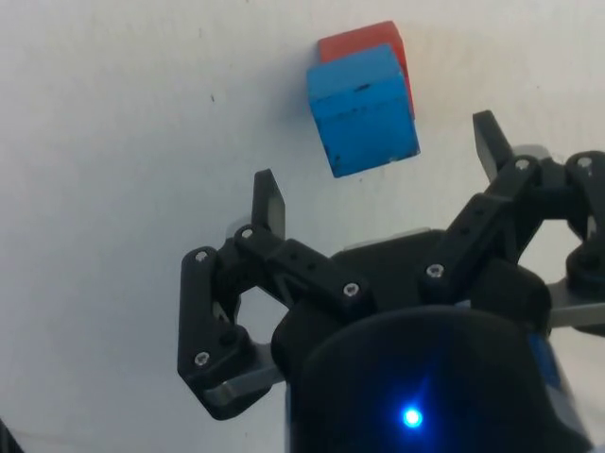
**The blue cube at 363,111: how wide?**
5 cm

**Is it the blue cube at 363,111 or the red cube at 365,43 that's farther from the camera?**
the red cube

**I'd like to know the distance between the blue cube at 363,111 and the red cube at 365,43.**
7 cm

